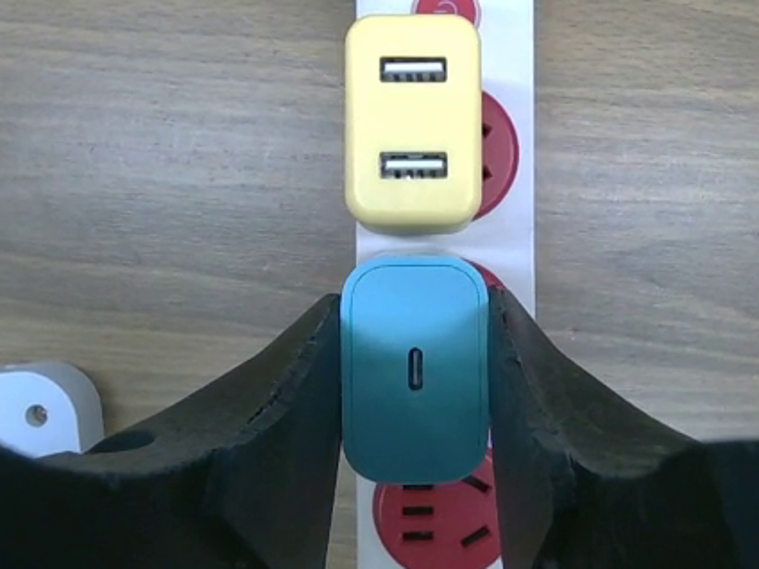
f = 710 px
[request] So how long's the yellow plug located at <412, 79>?
Options: 7.5 centimetres | 2.2 centimetres | 4.0 centimetres
[reply] 4.0 centimetres
[request] I need the width of the yellow plug located at <412, 79>.
Options: 2.5 centimetres | 4.1 centimetres
[reply] 2.5 centimetres
[request] Where along the depth axis is the yellow plug located at <412, 79>, counting from the camera?
Options: 25.6 centimetres | 13.1 centimetres | 6.7 centimetres | 3.5 centimetres
[reply] 13.1 centimetres
[request] distance camera the adapter located at <416, 312>
Options: 13.1 centimetres | 7.0 centimetres | 24.4 centimetres
[reply] 13.1 centimetres
